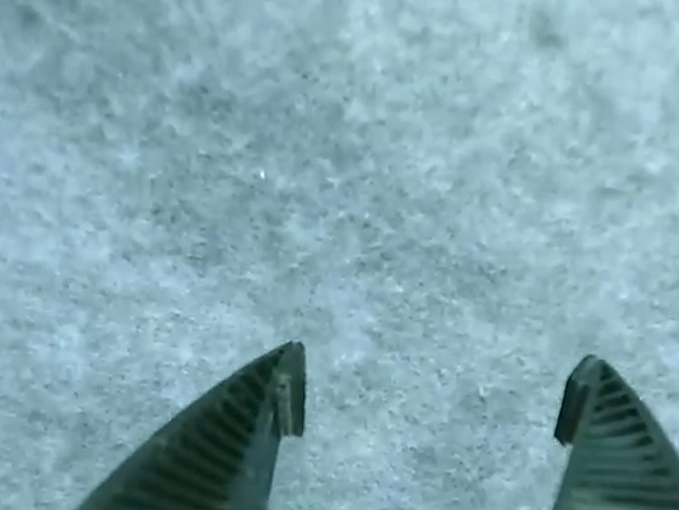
Q: please estimate depth for the point at (334, 171)
No need to be exact.
A: Estimated at 13 centimeters.
Q: Give me the range from the camera to the point at (389, 459). No need to be exact.
A: I'd say 15 centimeters.
Q: Guess how far the point at (208, 321) is from the lens. No need to be exact.
A: It's about 14 centimeters away.
Q: depth of the point at (441, 265)
No need to be exact.
A: Depth: 14 centimeters.
Q: What's the straight distance from the point at (441, 265) over to the point at (54, 179)? No need to be exact.
A: Approximately 9 centimeters.
Q: Estimate the distance that separates the point at (389, 459) and the point at (334, 171). No need to be exact.
A: Approximately 8 centimeters.
